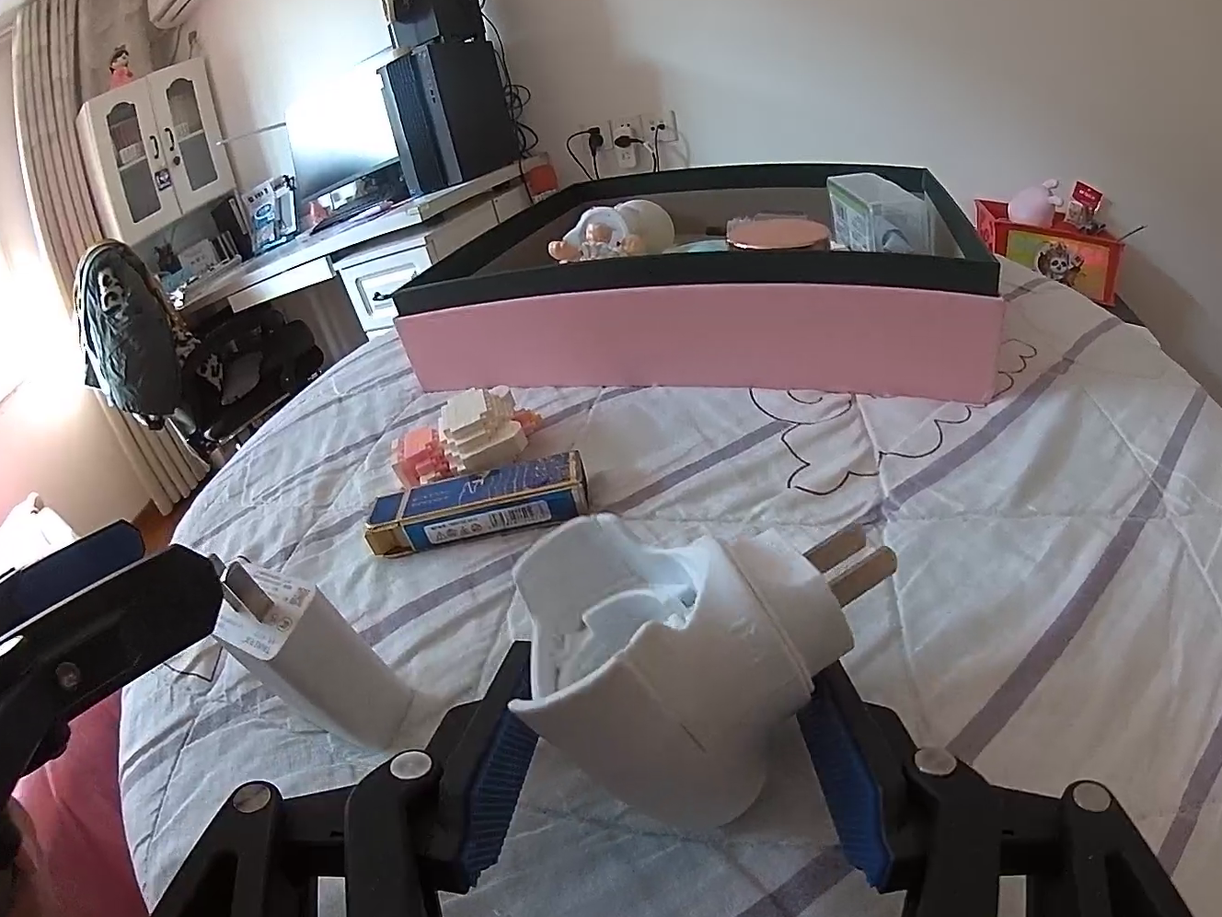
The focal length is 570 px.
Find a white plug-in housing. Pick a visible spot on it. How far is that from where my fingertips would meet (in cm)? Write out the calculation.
Where the fingertips would meet: at (672, 670), depth ≈ 12.9 cm
White plug-in housing: at (670, 662), depth ≈ 8.2 cm
Forward = object depth − fingertip depth = 8.2 − 12.9 = -4.7 cm
Right of the fingertips ≈ -0.1 cm
Down from the fingertips ≈ -1.5 cm
Total distance = √(forward² + right² + down²) = √((-4.7)² + (-0.1)² + (-1.5)²) = 4.9 cm
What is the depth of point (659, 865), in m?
0.10
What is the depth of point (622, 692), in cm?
7.9
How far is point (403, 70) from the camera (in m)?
0.88
